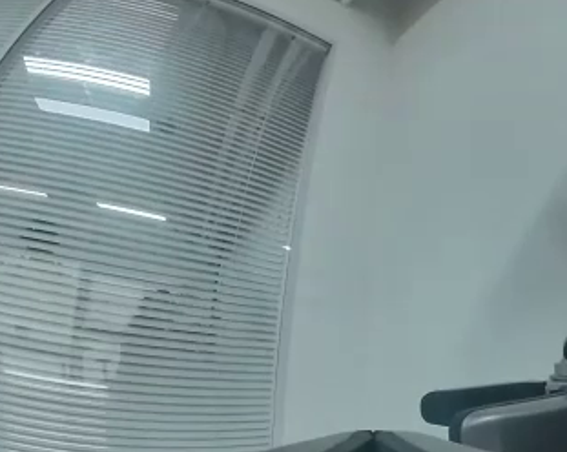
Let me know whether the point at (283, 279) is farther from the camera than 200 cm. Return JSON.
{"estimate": false}

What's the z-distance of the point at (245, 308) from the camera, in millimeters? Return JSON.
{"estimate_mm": 776}

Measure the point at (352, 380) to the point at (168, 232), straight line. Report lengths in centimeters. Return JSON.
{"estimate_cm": 68.6}

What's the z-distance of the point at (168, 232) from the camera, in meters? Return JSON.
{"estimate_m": 0.783}

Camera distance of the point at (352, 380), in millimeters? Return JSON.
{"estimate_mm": 744}

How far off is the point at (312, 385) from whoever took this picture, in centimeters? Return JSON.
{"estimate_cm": 70.7}

